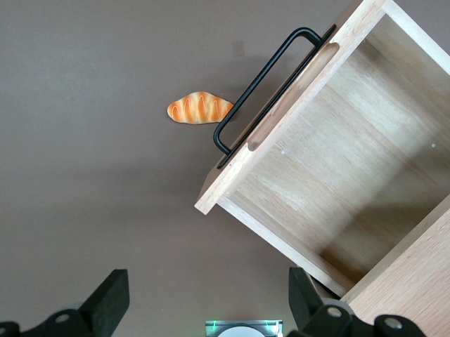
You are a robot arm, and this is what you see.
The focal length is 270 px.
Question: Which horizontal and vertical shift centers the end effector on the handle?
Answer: 9.7 centimeters right; 18.1 centimeters up

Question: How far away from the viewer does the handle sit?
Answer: 29.6 centimeters

